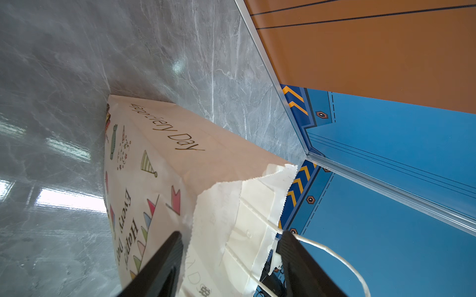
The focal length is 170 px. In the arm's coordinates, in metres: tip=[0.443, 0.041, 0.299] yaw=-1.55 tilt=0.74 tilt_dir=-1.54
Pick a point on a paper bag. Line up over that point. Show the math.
Paper bag: pixel (171, 155)
Going straight down, the gripper lands at: (119, 118)
Gap right in the image ≈ -0.003 m
Gap up in the image ≈ 0.024 m (measured parallel to the ground, though from here the point appears below the landing spot)
Image right, in the arm's axes = (cos(yaw), sin(yaw)) = (cos(-1.55), sin(-1.55)) = (0.021, -1.000)
Image up, in the arm's axes = (-sin(yaw), cos(yaw)) = (1.000, 0.021)
Move = gap right × image right + gap up × image up = -0.003 × (0.021, -1.000) + 0.024 × (1.000, 0.021) = (0.024, 0.004) m
New position = tip + move = (0.443, 0.041) + (0.024, 0.004) = (0.467, 0.045) m
Distance to move = √(0.024² + 0.004²) = 0.024 m
Lined up already (within 0.02 m)? 0.024 ≥ 0.02, so no
